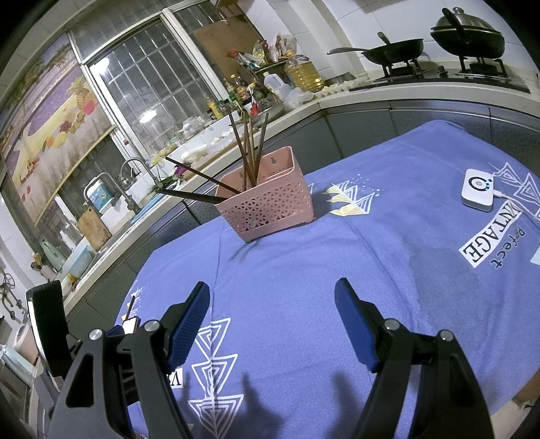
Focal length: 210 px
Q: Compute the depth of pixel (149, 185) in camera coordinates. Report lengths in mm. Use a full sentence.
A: Along the camera's viewing axis, pixel (149, 185) is 1136 millimetres out.
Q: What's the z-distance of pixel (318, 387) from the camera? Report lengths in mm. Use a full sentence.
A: The distance between the lens and pixel (318, 387) is 159 millimetres.
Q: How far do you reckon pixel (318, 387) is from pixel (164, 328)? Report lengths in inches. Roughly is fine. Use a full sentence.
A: The 3D distance between pixel (318, 387) and pixel (164, 328) comes to 7 inches.
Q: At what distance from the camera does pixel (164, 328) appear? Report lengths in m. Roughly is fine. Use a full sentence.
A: Relative to the camera, pixel (164, 328) sits at a depth of 0.08 metres.
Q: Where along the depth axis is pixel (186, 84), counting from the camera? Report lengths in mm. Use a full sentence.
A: From where the picture was taken, pixel (186, 84) is about 1224 millimetres away.
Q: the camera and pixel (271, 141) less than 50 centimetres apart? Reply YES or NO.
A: NO
